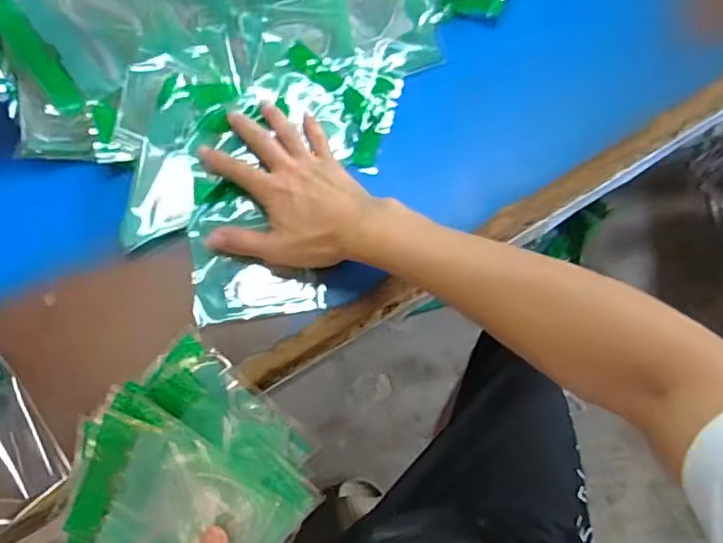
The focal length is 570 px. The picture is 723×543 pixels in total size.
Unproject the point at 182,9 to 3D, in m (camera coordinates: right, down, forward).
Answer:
(-0.163, -0.233, 0.549)

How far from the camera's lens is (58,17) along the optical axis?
51.5cm

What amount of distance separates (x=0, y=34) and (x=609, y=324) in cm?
52.7

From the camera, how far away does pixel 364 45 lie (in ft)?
1.889

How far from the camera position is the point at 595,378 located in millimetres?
356

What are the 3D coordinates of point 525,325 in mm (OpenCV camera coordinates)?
(108, 38, 379)

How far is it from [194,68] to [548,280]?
0.376 metres

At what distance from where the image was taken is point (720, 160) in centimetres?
150.6

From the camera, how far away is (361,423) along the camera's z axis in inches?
46.53

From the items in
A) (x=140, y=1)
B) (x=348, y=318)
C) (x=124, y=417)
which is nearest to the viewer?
(x=124, y=417)

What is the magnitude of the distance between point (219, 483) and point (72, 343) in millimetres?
195

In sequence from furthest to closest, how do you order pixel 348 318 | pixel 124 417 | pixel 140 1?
1. pixel 140 1
2. pixel 348 318
3. pixel 124 417

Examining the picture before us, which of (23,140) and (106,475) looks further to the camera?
(23,140)

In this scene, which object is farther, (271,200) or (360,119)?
(360,119)

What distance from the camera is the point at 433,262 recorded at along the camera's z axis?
416 mm

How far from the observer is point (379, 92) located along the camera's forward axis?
0.562 m

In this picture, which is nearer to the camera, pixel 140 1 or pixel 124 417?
pixel 124 417

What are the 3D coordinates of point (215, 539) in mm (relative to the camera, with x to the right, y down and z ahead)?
(-99, 182, 366)

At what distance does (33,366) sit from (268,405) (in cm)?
19.9

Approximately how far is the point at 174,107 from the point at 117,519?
13.88 inches

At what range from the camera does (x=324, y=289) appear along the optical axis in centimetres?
47.4

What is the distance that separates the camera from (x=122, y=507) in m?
0.389

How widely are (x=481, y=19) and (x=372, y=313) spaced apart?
32.6cm
